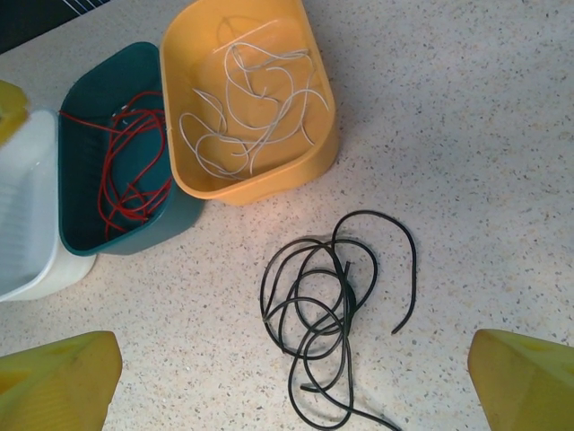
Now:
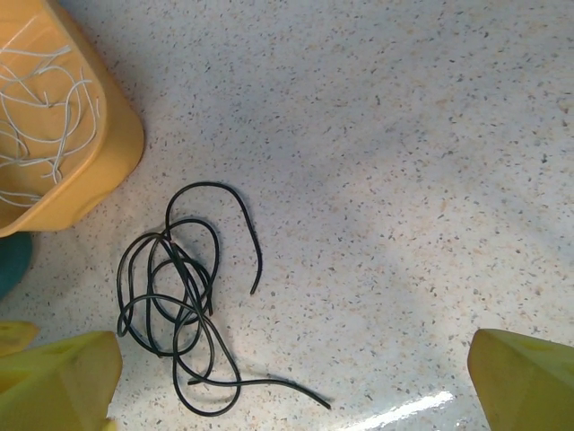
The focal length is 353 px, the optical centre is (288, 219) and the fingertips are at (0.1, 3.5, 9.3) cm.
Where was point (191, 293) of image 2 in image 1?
[342, 308]
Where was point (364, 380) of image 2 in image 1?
out of view
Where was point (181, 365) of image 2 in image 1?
[305, 369]
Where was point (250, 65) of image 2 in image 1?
[463, 123]
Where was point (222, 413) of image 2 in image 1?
[324, 429]
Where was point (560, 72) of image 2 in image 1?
out of view
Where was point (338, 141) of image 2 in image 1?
[535, 225]
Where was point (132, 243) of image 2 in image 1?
[292, 242]
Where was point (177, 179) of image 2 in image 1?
[354, 200]
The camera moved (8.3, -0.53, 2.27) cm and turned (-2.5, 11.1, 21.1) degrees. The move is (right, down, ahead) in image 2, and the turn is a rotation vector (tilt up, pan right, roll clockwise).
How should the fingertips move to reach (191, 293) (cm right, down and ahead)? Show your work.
Match in image 1: (342, 308)
Lens distortion: small
Corrected for the turn = (342, 308) rotated by (2.5, -11.1, -21.1) degrees = (299, 278)
Shift in x = 299 − 191 = 108 px
Pixels from centre = 299 − 288 = 11 px
Depth = (focal length × move right − pixels from centre × move ahead) ÷ shift = (353 × 8.3 − 11 × 2.27) ÷ 108 = (2929.9 − 24.97) ÷ 108 = 2904.93 ÷ 108 = 26.9 cm
Right of the camera = (x − centre x) × depth ÷ focal length = (191 − 288) × 26.9 ÷ 353 = -7.4 cm
Down from the camera = (y − centre y) × depth ÷ focal length = (293 − 219) × 26.9 ÷ 353 = 5.6 cm
Offset = (right, down, depth) − fingertips = (-7.4, 5.6, 26.9) − (0.1, 3.5, 9.3) = (-7.5, 2.1, 17.6) cm
Between the fingers? no
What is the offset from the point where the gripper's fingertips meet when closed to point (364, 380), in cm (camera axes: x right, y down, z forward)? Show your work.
Match in image 1: out of view, so can't triangulate
Estimated depth ≈ 24.9 cm
Right of the camera = (x − centre x) × depth ÷ focal length = (364 − 288) × 24.9 ÷ 353 = 5.4 cm
Down from the camera = (y − centre y) × depth ÷ focal length = (380 − 219) × 24.9 ÷ 353 = 11.4 cm
Offset = (right, down, depth) − fingertips = (5.4, 11.4, 24.9) − (0.1, 3.5, 9.3) = (5.3, 7.9, 15.6) cm
Between the fingers? no
